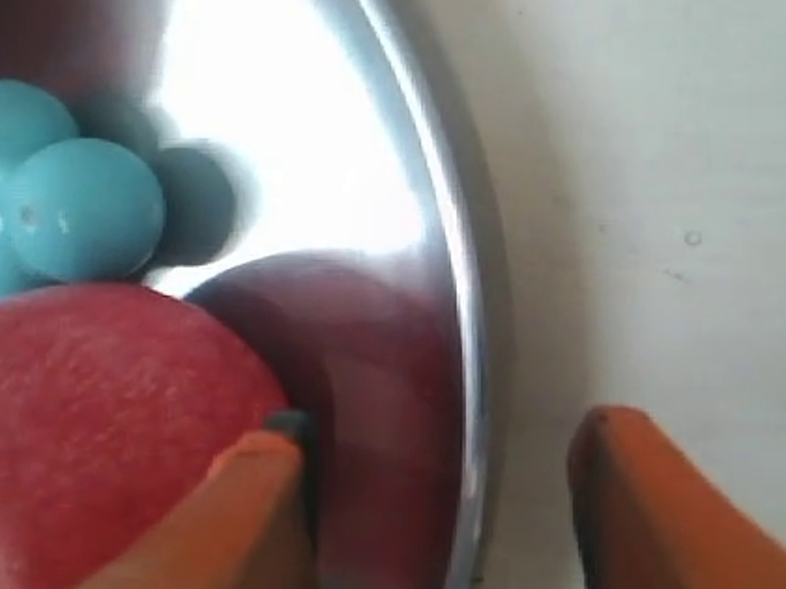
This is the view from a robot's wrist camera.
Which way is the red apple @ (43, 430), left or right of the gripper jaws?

left

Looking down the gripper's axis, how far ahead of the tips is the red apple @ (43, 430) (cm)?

2.5 cm

